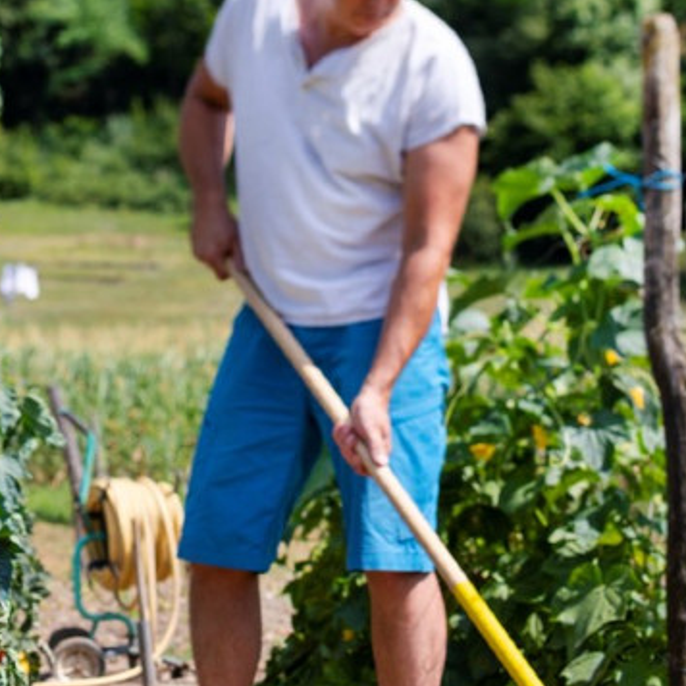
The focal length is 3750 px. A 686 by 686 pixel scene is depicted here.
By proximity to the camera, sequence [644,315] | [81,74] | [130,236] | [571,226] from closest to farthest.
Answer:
[644,315]
[571,226]
[130,236]
[81,74]

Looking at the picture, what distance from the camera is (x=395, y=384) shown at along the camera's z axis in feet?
21.4

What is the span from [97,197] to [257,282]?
1994 inches

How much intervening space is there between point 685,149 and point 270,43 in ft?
151

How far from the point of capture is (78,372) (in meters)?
17.8

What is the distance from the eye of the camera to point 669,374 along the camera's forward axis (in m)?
6.04

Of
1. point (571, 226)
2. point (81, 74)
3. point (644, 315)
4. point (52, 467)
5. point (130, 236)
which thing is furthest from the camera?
point (81, 74)

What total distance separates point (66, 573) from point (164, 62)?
55.5 metres

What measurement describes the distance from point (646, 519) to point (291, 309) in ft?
2.88

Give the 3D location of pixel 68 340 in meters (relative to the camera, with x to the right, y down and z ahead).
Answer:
(-1.71, -0.02, 23.29)

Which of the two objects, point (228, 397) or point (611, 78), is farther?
point (611, 78)

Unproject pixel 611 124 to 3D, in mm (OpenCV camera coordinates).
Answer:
(3737, -3040, 52276)

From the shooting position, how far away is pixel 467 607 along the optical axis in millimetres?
6054

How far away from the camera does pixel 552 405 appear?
715 cm

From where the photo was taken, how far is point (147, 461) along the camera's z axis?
16011mm

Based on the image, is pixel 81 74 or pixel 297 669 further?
pixel 81 74

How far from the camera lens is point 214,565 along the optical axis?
265 inches

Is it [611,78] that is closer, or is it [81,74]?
[611,78]

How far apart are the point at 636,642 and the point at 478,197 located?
120ft

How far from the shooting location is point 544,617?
23.5 ft

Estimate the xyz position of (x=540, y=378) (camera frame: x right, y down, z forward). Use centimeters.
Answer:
(38, 7, 731)

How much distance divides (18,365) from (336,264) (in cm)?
1127

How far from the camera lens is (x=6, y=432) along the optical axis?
21.3ft
